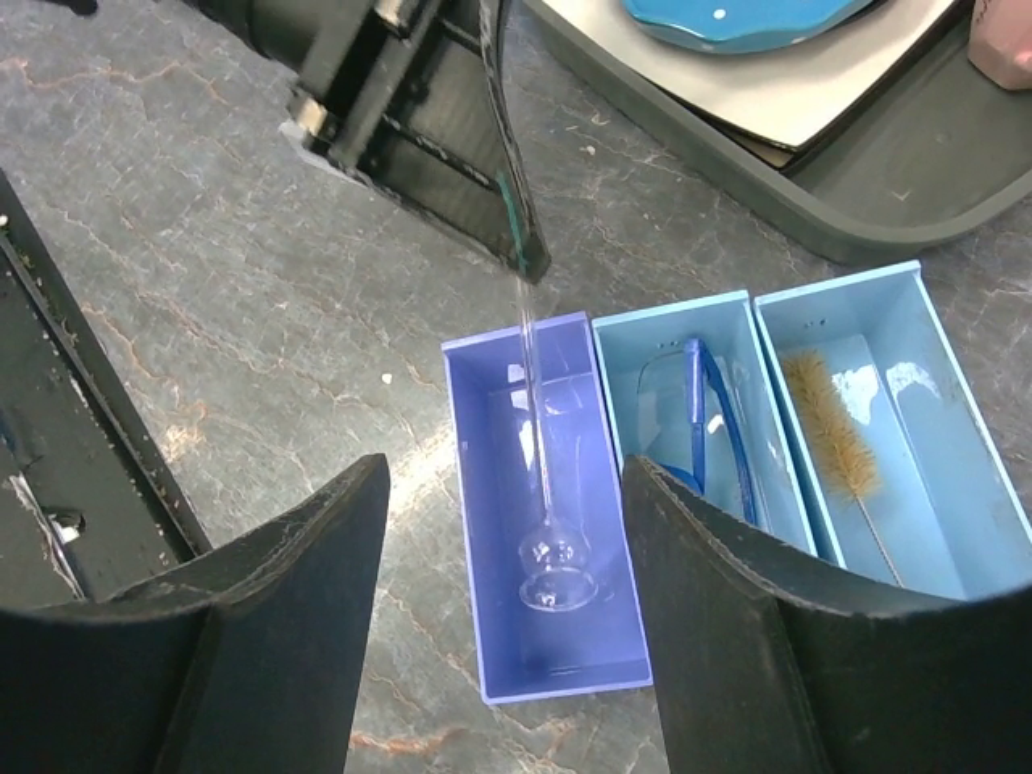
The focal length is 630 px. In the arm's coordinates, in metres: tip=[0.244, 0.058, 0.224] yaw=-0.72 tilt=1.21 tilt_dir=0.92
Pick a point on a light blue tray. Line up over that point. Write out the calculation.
Light blue tray: pixel (947, 515)
Going straight down, the gripper lands at: (574, 553)
Offset right in the image ~ 0.182 m
Offset up in the image ~ 0.013 m
Image right, in the arm's axes = (cos(yaw), sin(yaw)) = (cos(-0.72), sin(-0.72)) = (0.752, -0.659)
Image up, in the arm's axes = (-sin(yaw), cos(yaw)) = (0.659, 0.752)
Move = offset right * image right + offset up * image up = 0.182 * (0.752, -0.659) + 0.013 * (0.659, 0.752) = (0.145, -0.110) m
Goal = tip + move = (0.244, 0.058) + (0.145, -0.110) = (0.389, -0.052) m
Distance to move = sqrt(0.145**2 + (-0.110)**2) = 0.182 m
Lined up before the move (within 0.02 m)? 0.182 >= 0.02, so no
